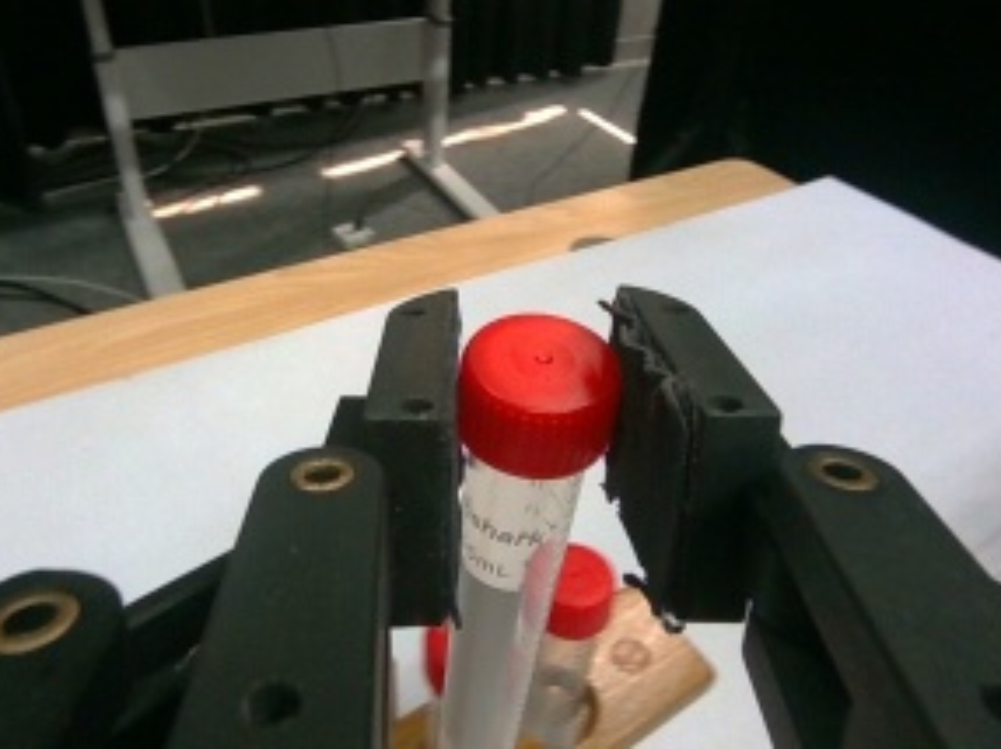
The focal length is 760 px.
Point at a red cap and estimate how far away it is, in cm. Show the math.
Position in the image: (540, 369)
Opposite edges: (539, 316), (539, 477)
Size in the image = 477 - 316 = 161 px
Actual size: about 2.0 cm
Depth = focal length * actual size / size in the image = 760 * 2.0 / 161 = 9.4 cm
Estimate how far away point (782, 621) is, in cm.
7.1
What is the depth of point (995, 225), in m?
1.092
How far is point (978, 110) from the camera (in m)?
1.083
